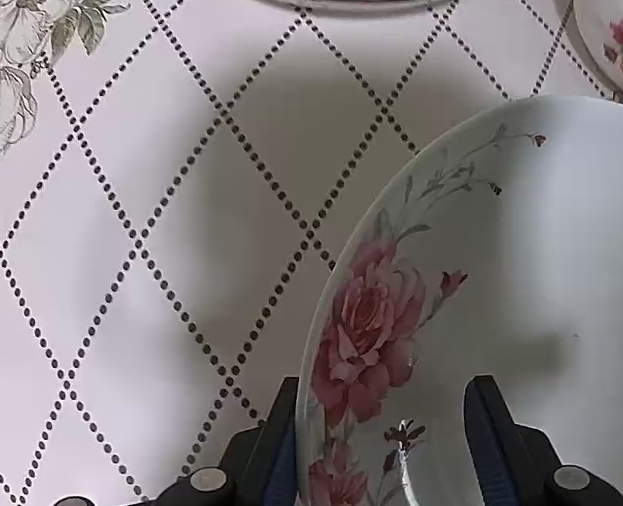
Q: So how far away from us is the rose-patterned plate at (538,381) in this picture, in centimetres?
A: 14.5 centimetres
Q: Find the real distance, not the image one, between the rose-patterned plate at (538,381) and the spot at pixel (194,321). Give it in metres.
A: 0.124 metres
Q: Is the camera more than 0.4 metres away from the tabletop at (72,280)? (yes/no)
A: no
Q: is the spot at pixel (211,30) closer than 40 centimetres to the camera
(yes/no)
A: yes
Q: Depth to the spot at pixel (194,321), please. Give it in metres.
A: 0.170 metres
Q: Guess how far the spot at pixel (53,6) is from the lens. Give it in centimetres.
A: 19.8 centimetres
